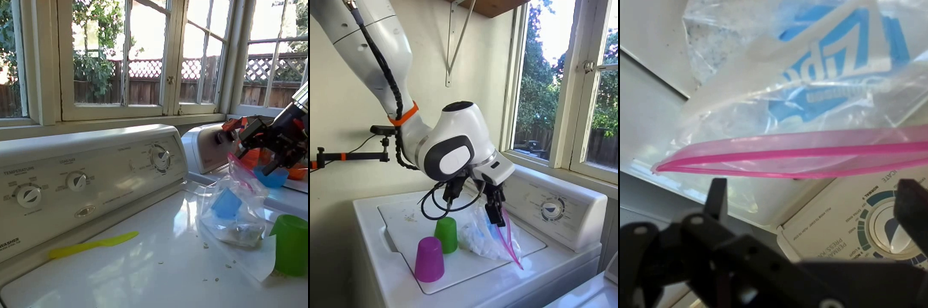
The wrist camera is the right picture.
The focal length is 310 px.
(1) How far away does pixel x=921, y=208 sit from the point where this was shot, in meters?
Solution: roughly 0.14 meters
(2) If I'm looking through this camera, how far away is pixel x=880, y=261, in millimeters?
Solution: roughly 99 millimeters
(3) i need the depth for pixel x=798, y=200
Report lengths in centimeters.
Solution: roughly 43 centimeters
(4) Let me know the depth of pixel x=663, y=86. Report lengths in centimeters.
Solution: roughly 23 centimeters
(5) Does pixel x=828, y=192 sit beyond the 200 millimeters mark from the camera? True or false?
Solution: true
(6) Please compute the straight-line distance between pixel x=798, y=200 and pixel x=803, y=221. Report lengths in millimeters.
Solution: roughly 30 millimeters
